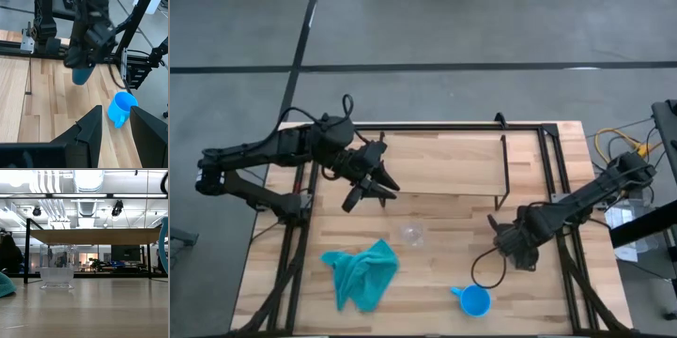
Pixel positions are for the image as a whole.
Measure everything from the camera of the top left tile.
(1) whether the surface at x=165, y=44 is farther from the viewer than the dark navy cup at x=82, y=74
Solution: Yep.
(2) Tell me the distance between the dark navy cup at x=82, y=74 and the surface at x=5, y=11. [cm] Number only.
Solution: 241.7
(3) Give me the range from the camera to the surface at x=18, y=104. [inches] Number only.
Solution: 13.7
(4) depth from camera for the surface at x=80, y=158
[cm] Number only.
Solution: 4.6
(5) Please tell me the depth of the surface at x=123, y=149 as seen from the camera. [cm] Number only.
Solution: 48.2
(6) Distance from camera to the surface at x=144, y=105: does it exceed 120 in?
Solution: Nope.
